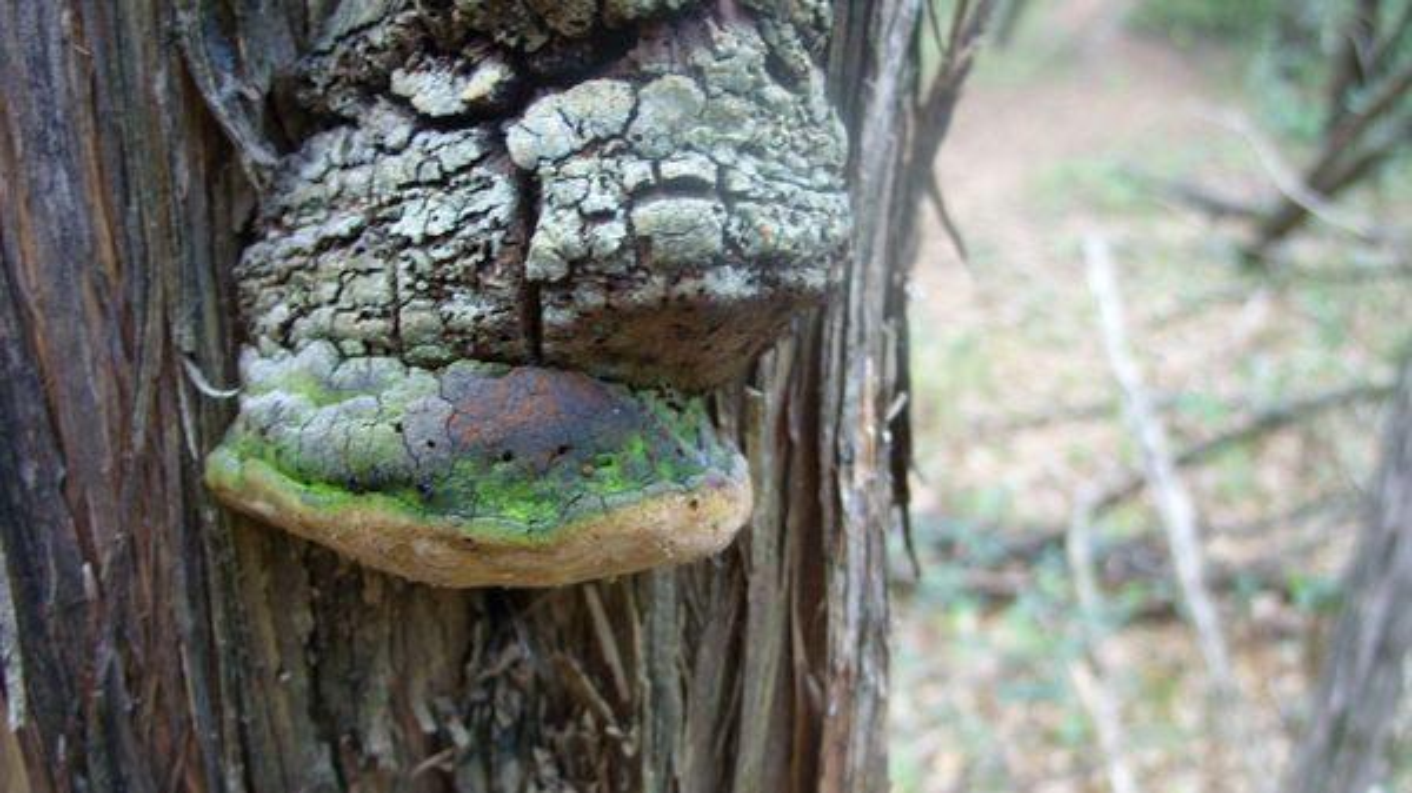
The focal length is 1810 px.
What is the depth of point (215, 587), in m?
1.189
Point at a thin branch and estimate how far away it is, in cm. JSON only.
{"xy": [1159, 467], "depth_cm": 226.8}
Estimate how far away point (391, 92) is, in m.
1.118
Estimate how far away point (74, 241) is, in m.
1.152
